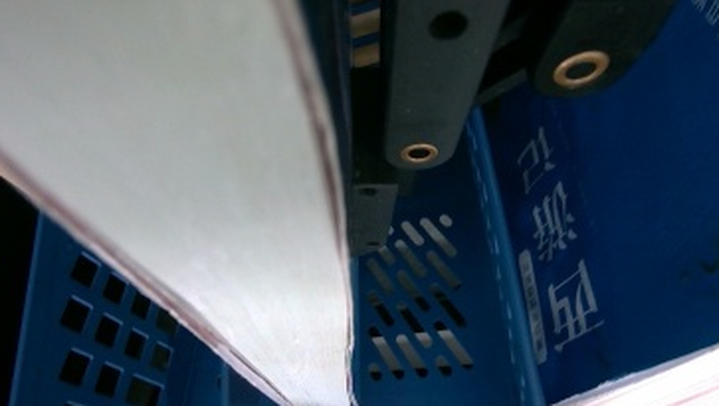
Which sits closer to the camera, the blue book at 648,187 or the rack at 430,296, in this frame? the blue book
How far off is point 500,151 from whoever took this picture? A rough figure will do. approximately 22cm
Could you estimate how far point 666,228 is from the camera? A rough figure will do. approximately 11cm
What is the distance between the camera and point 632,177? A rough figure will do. approximately 13cm
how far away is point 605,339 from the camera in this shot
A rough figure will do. approximately 13cm
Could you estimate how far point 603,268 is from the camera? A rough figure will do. approximately 13cm
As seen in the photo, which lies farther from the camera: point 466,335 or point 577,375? point 466,335
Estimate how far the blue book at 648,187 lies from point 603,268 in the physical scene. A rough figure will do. approximately 3cm
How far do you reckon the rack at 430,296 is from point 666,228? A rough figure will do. approximately 12cm
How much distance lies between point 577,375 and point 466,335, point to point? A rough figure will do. approximately 7cm
